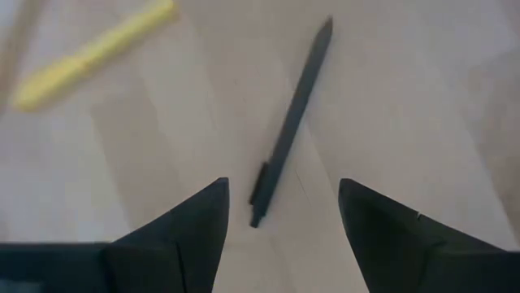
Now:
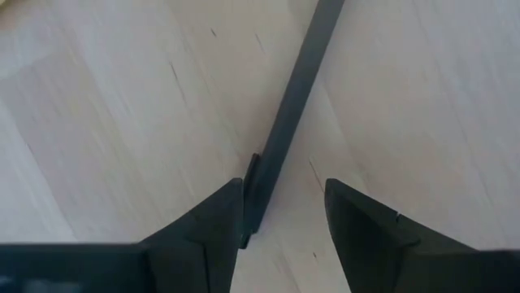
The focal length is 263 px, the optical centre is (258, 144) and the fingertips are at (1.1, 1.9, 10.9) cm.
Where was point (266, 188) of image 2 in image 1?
[270, 185]
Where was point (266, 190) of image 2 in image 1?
[270, 187]
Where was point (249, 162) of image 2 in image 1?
[260, 167]
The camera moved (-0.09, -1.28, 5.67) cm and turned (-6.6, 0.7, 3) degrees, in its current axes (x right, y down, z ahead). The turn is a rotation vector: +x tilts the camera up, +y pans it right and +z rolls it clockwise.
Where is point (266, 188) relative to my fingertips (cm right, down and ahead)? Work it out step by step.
In image 1: (270, 185)
Lens distortion: small
Corrected for the turn = (270, 185) rotated by (6.6, -0.7, -3) degrees = (268, 154)
Disparity in y = 154 - 188 = -34 px
Pixels from centre = 154 - 144 = 10 px
Depth = (focal length * move down - pixels from centre * move ahead) / disparity = (263 * (-1.28) - 10 * 5.67) / (-34) = (-336.64 - 56.7) / (-34) = -393.34 / (-34) = 11.6 cm
Right of the camera = (x - centre x) * depth / focal length = (266 - 258) * 11.6 / 263 = 0.4 cm
Down from the camera = (y - centre y) * depth / focal length = (188 - 144) * 11.6 / 263 = 1.9 cm
Offset = (right, down, depth) - fingertips = (0.4, 1.9, 11.6) - (1.1, 1.9, 10.9) = (-0.7, 0.0, 0.7) cm
Is that point where the fingertips would close? maybe
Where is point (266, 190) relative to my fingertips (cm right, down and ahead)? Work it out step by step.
In image 1: (270, 187)
Lens distortion: small
Corrected for the turn = (270, 187) rotated by (6.6, -0.7, -3) degrees = (268, 156)
Disparity in y = 156 - 190 = -34 px
Pixels from centre = 156 - 144 = 12 px
Depth = (focal length * move down - pixels from centre * move ahead) / disparity = (263 * (-1.28) - 12 * 5.67) / (-34) = (-336.64 - 68.04) / (-34) = -404.68 / (-34) = 11.9 cm
Right of the camera = (x - centre x) * depth / focal length = (266 - 258) * 11.9 / 263 = 0.4 cm
Down from the camera = (y - centre y) * depth / focal length = (190 - 144) * 11.9 / 263 = 2.1 cm
Offset = (right, down, depth) - fingertips = (0.4, 2.1, 11.9) - (1.1, 1.9, 10.9) = (-0.7, 0.2, 1.0) cm
Is that point where the fingertips would close? maybe
